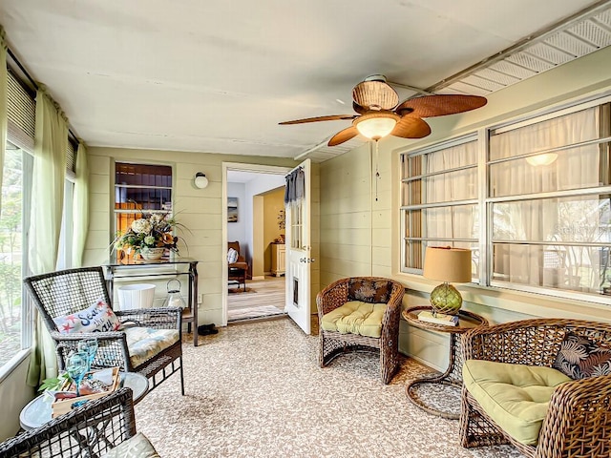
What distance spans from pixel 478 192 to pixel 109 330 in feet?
9.93

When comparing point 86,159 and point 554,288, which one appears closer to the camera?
point 554,288

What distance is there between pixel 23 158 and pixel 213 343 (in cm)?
247

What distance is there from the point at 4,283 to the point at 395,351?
2.98 m

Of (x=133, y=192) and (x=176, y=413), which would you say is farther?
(x=133, y=192)

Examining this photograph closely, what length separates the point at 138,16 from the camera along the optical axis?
1552mm

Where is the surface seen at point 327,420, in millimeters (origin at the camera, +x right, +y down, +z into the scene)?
(153, 1306, 2141)

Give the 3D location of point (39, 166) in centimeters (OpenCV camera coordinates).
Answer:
(-188, -44, 222)

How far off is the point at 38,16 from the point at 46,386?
70.2 inches

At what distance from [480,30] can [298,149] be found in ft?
8.80

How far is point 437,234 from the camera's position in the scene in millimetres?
3004

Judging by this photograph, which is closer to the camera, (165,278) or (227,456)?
(227,456)

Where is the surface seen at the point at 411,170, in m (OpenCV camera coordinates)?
(1.12, -0.62, 3.29)

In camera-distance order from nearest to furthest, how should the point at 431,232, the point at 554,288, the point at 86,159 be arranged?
the point at 554,288
the point at 431,232
the point at 86,159

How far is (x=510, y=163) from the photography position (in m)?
2.43

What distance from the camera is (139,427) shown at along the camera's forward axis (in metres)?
2.09

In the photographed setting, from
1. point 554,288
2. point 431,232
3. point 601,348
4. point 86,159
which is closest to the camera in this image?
point 601,348

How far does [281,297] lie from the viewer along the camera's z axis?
19.6 ft

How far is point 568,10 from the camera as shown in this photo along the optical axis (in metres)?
1.52

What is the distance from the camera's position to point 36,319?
89.2 inches

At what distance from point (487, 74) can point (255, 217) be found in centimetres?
660

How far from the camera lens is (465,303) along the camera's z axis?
2.64m

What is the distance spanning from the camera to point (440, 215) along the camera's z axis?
9.78ft
